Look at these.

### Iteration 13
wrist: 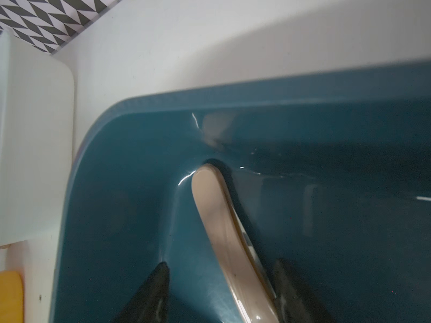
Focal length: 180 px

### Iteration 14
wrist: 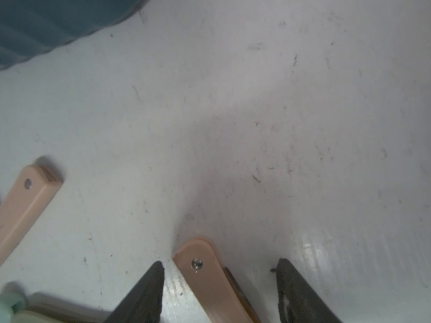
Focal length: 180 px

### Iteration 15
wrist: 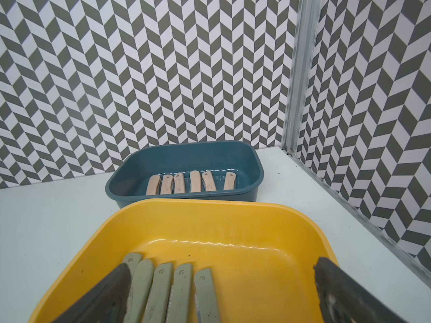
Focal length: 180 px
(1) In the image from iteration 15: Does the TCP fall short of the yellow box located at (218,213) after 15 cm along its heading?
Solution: no
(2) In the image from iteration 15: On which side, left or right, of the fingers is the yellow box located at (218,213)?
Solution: right
